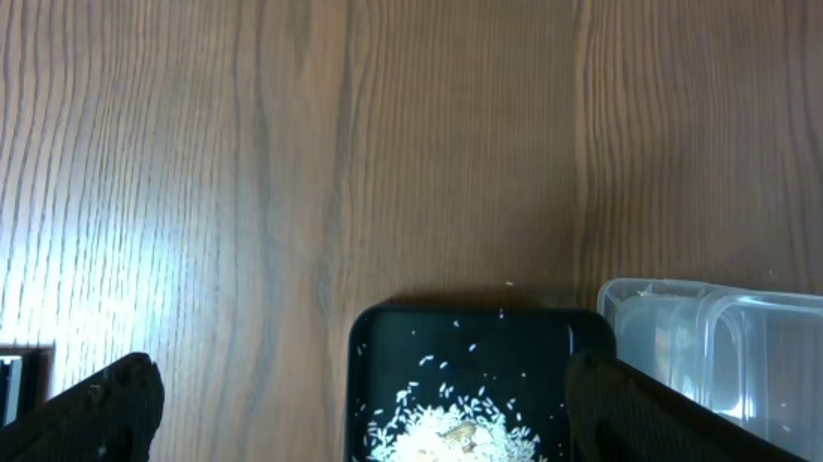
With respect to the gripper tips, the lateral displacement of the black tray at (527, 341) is thirteen centimetres to the right.
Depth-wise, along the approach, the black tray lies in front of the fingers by twenty-two centimetres.
